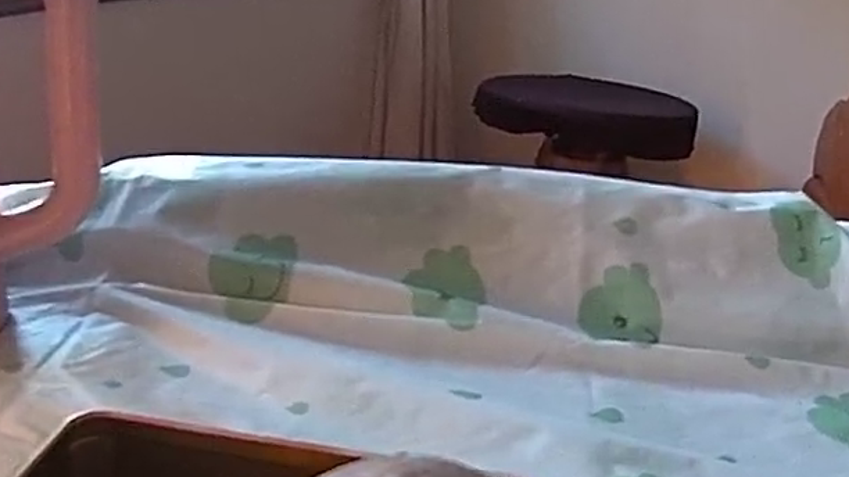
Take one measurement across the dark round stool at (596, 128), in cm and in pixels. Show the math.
Real size ≈ 57.1 cm
Edges: (473, 107), (694, 145)
Size in the image = √((694 - 473)² + (145 - 107)²) = 224 px
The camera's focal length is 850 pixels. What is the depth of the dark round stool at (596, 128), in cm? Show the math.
Distance from the camera = focal length · real size / size in the image = 850 · 57.1 / 224 = 216.7 cm
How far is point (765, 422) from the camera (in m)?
0.354
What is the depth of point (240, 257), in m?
0.425
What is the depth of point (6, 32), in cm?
121.3
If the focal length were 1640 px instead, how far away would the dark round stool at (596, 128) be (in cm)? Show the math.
Distance from the camera = focal length · real size / size in the image = 1640 · 57.1 / 224 = 418.1 cm
